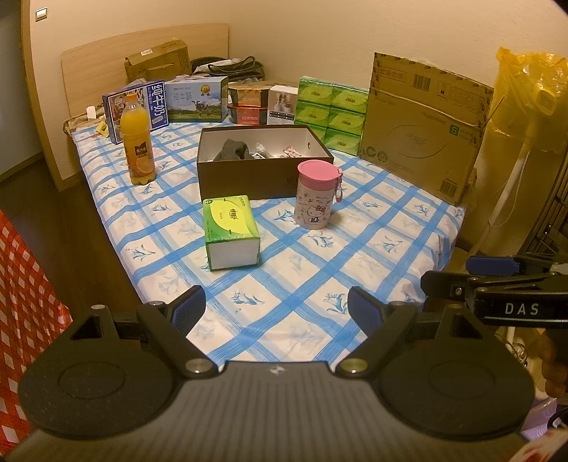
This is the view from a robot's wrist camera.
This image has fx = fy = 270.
What's the minimum gripper opening that fits around the green tissue pack at [231, 231]? Roughly is fine.

Approximately 0.10 m.

please estimate depth for the large cardboard box at [426, 114]
Roughly is fine.

Approximately 0.66 m.

Find the distance between the orange juice bottle and the camera. Roughly is fine.

Approximately 0.62 m.

Looking at this picture, how long is the green tissue pack at [231, 231]? Roughly is fine.

Approximately 0.15 m.

What is the direct line distance between the green tissue pack at [231, 231] and the grey cloth at [233, 150]? Roughly is fine.

Approximately 0.29 m.

